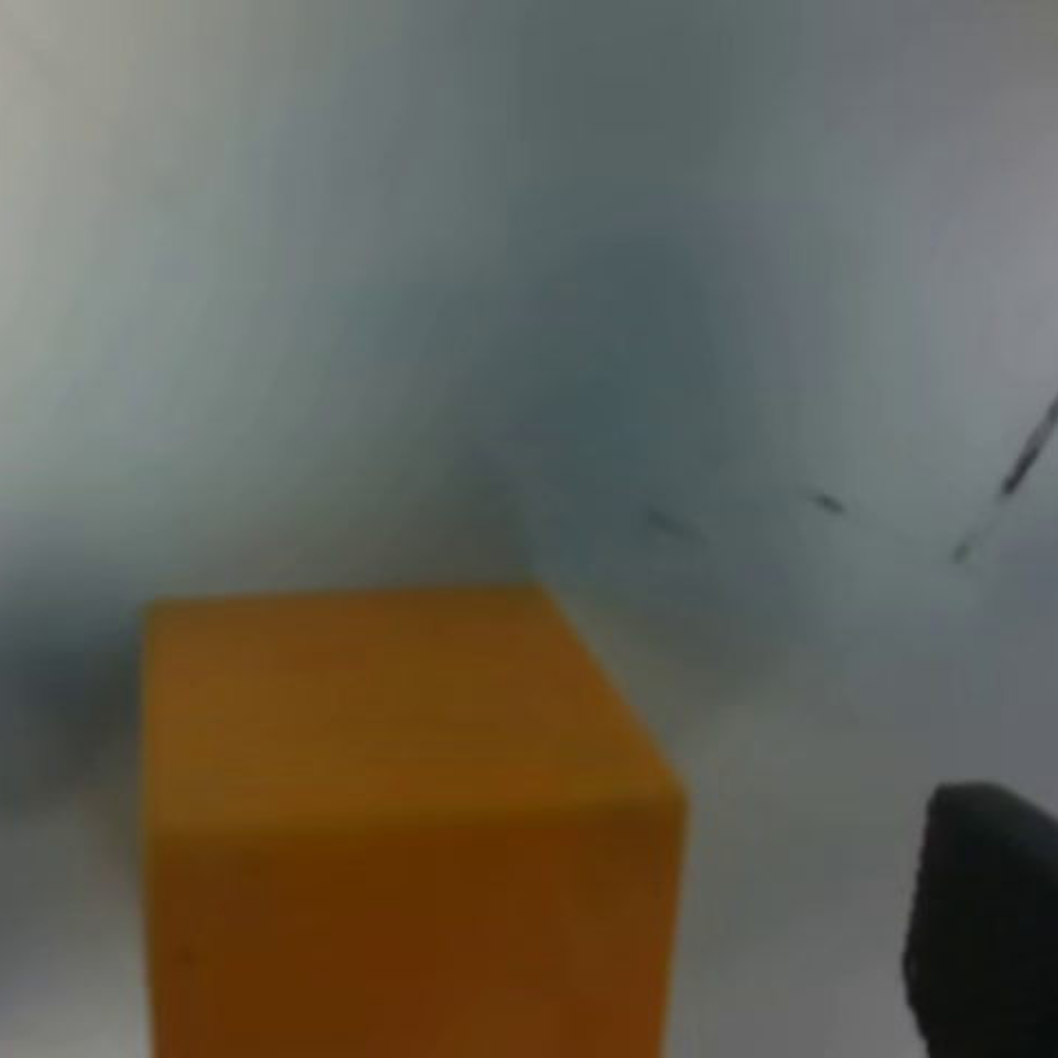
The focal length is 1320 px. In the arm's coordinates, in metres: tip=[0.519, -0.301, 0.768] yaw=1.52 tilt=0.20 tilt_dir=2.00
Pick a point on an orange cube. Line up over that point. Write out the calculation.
Orange cube: at (408, 818)
Spot straight below the gripper: (412, 878)
Offset right in the picture ≈ -0.005 m
Offset up in the picture ≈ 0.019 m
Picture right, in the arm's axes = (cos(yaw), sin(yaw)) = (cos(1.52), sin(1.52)) = (0.051, 0.999)
Picture up, in the arm's axes = (-sin(yaw), cos(yaw)) = (-0.999, 0.051)
Move = offset right × picture right + offset up × picture up = -0.005 × (0.051, 0.999) + 0.019 × (-0.999, 0.051) = (-0.019, -0.004) m
Goal = tip + move = (0.519, -0.301) + (-0.019, -0.004) = (0.500, -0.305) m
Distance to move = √((-0.019)² + (-0.004)²) = 0.019 m
Already lined up (within 0.02 m)? 0.019 < 0.02, so yes
